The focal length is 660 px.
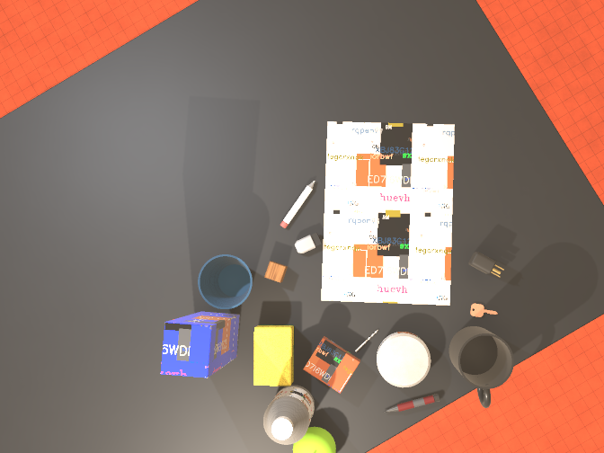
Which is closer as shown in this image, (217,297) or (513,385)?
(217,297)

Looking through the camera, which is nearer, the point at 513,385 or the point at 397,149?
the point at 397,149

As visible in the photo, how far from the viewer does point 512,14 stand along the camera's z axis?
1.930 metres

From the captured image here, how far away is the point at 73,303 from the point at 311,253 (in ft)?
1.336

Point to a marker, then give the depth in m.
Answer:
(297, 205), 1.087 m

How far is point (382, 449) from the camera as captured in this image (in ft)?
6.230

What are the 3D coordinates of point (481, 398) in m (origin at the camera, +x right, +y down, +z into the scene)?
(0.276, 0.265, 1.006)

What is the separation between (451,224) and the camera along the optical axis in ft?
3.513

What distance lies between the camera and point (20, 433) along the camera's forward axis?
3.686 feet

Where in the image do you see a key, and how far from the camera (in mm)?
[480,310], 1056 mm

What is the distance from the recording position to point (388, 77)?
1.094m

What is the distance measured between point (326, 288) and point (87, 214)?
1.382 feet

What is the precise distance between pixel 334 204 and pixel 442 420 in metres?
1.052

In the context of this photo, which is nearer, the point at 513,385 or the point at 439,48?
the point at 439,48

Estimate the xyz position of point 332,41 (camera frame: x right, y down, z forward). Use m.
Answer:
(0.051, -0.309, 1.107)

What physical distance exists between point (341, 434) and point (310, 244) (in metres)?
0.313

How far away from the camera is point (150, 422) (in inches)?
43.41

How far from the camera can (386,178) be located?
108.6cm

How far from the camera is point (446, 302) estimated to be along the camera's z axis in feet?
3.493

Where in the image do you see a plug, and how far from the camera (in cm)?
(307, 243), 107.7 cm
